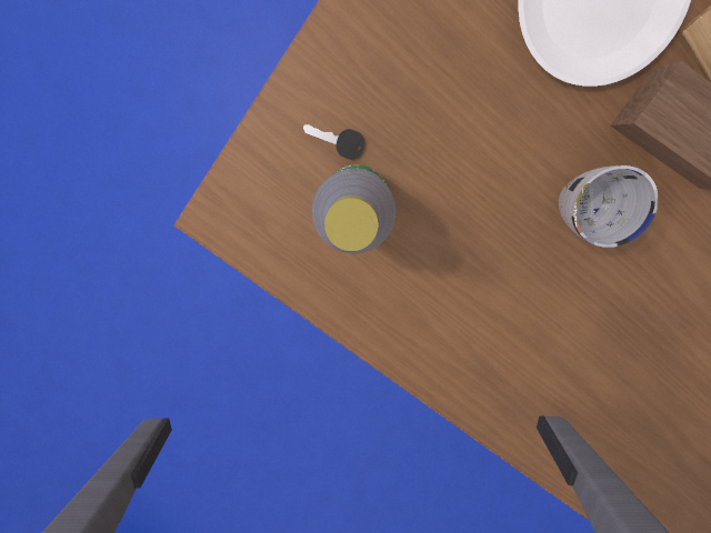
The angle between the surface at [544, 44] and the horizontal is 23°.
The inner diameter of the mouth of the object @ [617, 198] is 6.0 centimetres.
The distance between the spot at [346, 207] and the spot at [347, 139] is 14.9 centimetres.
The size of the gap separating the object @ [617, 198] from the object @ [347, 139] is 17.6 centimetres.
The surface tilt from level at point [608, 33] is 0°.
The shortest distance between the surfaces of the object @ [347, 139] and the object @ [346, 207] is 0.4 centimetres.
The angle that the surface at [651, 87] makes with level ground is 90°.
